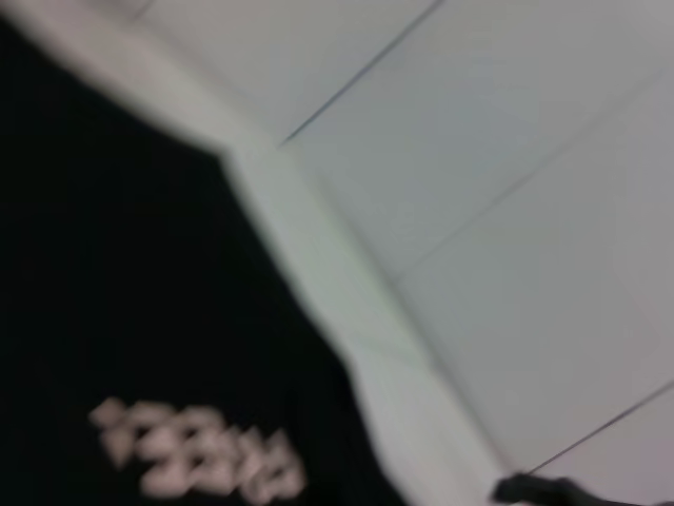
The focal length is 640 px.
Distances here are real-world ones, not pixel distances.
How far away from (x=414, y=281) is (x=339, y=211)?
188mm

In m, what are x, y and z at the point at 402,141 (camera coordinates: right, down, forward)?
(0.123, -0.192, 1.079)

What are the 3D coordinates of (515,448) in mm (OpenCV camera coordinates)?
(258, 268, 900)

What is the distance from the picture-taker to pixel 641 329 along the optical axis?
86.1 cm

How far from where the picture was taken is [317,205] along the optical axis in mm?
1119

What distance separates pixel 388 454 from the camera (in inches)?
24.51

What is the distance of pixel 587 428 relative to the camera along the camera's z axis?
2.840 feet

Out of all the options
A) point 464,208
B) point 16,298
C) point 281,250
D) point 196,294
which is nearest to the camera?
point 16,298

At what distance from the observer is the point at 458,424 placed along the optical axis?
2.981ft

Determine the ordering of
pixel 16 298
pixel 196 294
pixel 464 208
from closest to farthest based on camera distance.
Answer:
1. pixel 16 298
2. pixel 196 294
3. pixel 464 208

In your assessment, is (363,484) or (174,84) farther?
(174,84)

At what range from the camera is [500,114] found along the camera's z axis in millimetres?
1012

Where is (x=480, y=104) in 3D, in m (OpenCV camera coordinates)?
(0.241, -0.241, 1.030)

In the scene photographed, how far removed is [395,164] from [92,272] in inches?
28.48

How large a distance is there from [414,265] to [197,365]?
62.2 cm

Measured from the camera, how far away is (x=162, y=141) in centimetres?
70.5

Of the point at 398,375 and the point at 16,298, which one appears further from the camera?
the point at 398,375

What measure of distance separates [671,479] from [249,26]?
86.1cm

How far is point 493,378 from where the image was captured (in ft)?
3.061

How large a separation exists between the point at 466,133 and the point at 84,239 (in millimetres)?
727

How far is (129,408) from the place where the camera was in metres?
0.361

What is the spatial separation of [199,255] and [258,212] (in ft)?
0.792

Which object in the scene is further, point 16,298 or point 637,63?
point 637,63
